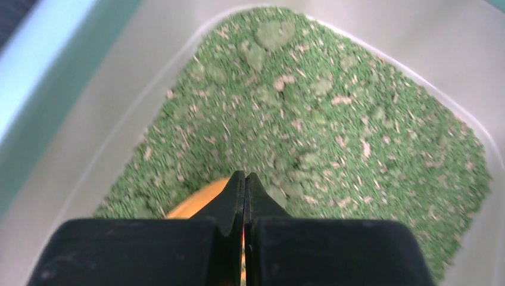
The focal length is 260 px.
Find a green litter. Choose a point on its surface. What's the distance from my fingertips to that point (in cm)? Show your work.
Where the fingertips would meet: pixel (244, 177), depth ~ 14.9 cm
Green litter: pixel (290, 107), depth ~ 20.8 cm
Forward = object depth - fingertip depth = 20.8 - 14.9 = 5.9 cm
Right of the fingertips ~ 3.6 cm
Down from the fingertips ~ -4.9 cm
Straight-line distance = sqrt(forward**2 + right**2 + down**2) = sqrt(5.9**2 + 3.6**2 + (-4.9)**2) = 8.5 cm
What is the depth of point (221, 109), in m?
0.208
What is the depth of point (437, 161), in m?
0.219
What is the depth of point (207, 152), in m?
0.206
